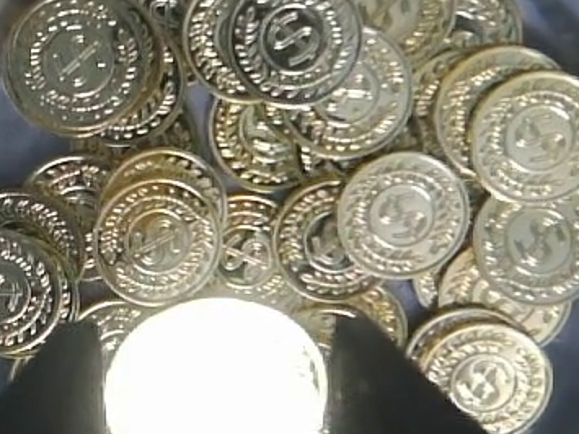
what depth is the gold coins at (400, 209) at
=> Looks like 214 millimetres.
Distance of pixel (188, 28) from camera < 390 millimetres? Write 1 for yes and 0 for no.
=> 1
farther from camera: pixel (79, 10) than pixel (570, 380)? Write 1 for yes and 0 for no.
=> 0
If you measured straight from pixel (410, 411) to the gold coins at (400, 209) with a ruler, what would you get?
=> Roughly 125 millimetres.
Looking at this photo, what's the depth of pixel (547, 173)?
=> Maybe 214 millimetres.
Depth-wise, pixel (292, 234) or pixel (225, 418): which comes first?
=> I'd say pixel (225, 418).
